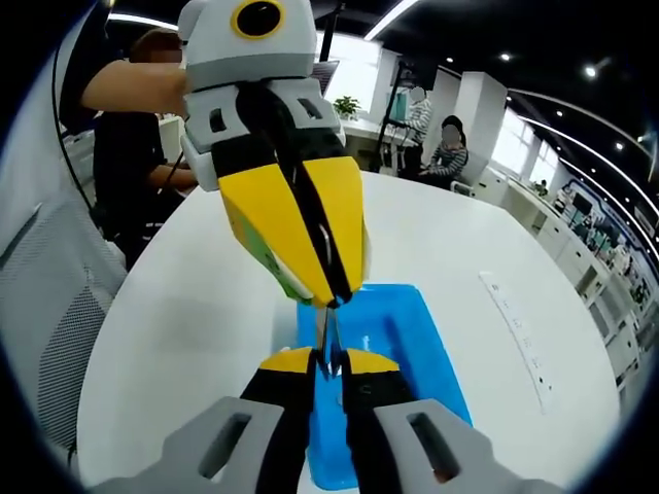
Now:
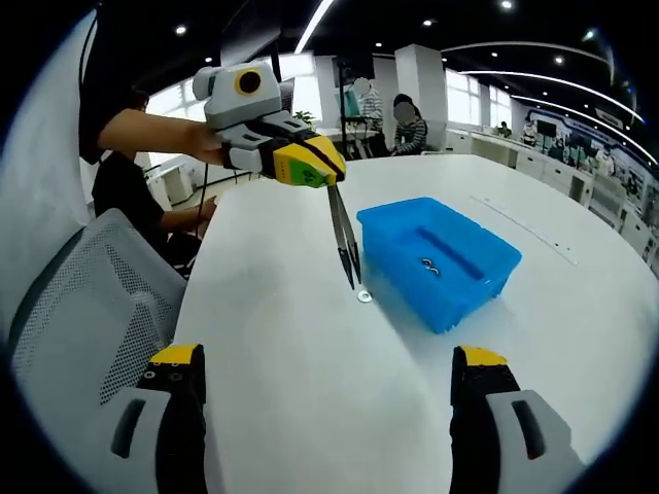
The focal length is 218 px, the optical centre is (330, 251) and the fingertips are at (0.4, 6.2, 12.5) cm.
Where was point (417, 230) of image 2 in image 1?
[385, 318]
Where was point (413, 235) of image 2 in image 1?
[378, 323]
